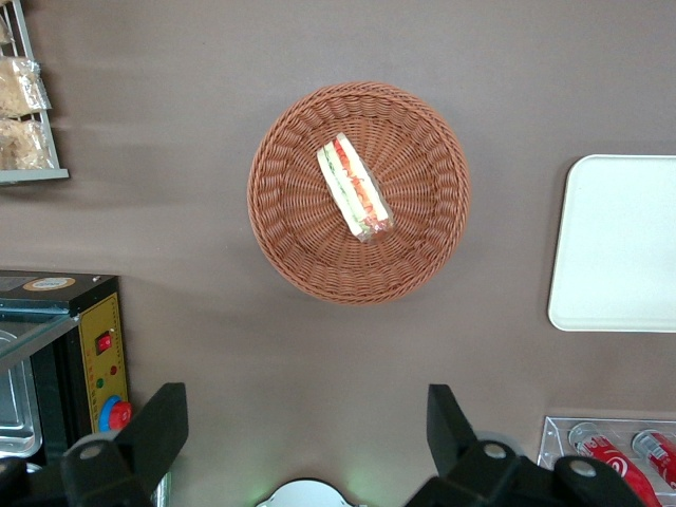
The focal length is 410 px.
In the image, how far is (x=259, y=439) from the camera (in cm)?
70.1

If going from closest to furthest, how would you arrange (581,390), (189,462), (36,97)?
(36,97), (581,390), (189,462)

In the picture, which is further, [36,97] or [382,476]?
[382,476]

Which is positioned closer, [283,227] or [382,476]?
[283,227]

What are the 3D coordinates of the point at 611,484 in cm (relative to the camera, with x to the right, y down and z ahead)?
(6.0, 5.0, 9.0)

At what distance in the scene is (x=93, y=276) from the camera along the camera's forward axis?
615 mm

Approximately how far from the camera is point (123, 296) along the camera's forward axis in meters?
0.64

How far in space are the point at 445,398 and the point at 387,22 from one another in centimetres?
54.3

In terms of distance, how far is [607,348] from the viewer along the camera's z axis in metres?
0.65

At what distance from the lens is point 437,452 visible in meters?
0.13

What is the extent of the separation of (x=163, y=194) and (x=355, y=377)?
1.348ft

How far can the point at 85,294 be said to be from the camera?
0.55 meters

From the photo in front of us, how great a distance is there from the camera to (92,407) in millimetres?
575

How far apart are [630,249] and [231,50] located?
64.0 centimetres

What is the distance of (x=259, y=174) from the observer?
53.8 centimetres

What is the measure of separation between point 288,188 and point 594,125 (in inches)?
17.13

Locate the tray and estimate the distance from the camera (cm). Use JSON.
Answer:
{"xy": [618, 243], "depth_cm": 60.5}

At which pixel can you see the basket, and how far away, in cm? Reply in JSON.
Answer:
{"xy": [285, 233], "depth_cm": 58.9}

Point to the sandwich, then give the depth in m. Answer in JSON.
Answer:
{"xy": [353, 190], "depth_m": 0.494}

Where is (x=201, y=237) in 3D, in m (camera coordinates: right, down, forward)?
(-0.210, -0.033, 0.615)
